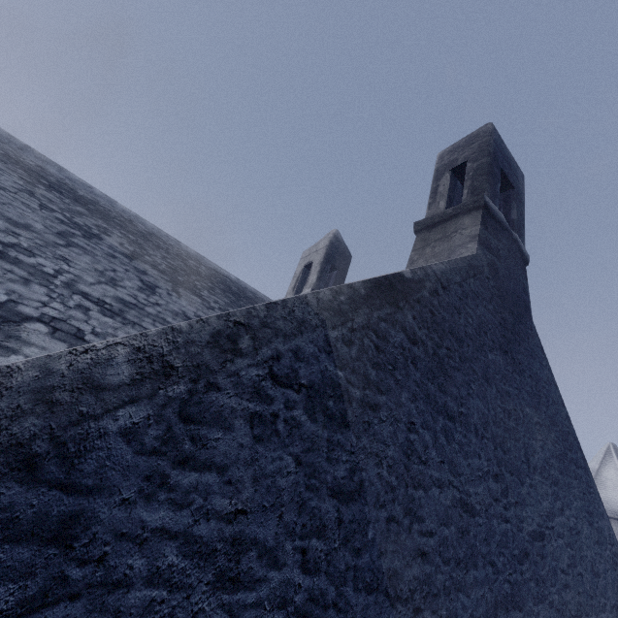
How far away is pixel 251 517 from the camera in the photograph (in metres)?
1.69

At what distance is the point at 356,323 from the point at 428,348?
110 cm

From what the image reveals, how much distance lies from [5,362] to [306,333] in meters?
2.87

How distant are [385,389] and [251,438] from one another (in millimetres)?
1291

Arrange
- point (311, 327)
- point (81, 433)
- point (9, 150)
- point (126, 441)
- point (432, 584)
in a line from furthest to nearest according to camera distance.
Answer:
1. point (9, 150)
2. point (432, 584)
3. point (311, 327)
4. point (126, 441)
5. point (81, 433)

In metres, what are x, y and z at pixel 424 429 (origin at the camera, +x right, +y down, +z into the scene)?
(1.08, 1.13, 2.89)

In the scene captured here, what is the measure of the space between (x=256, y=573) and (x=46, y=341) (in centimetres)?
317

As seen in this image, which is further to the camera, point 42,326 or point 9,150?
point 9,150

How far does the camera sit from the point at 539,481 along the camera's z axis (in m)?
4.34

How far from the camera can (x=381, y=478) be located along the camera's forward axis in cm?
241

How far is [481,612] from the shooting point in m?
3.06

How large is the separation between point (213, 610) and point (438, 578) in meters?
2.16

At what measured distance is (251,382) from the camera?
181cm

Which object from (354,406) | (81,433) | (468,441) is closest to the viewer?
(81,433)

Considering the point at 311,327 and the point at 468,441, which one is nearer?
the point at 311,327

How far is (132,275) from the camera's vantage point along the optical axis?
5.47m

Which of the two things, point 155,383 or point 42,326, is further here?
point 42,326

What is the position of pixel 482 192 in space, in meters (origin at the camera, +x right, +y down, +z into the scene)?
(3.06, -2.04, 5.46)

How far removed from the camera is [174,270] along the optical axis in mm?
6826

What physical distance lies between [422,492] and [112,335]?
3.97m

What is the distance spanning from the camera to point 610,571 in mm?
5015

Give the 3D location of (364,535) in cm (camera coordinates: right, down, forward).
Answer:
(40, 161, 220)

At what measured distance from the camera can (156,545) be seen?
1385 mm
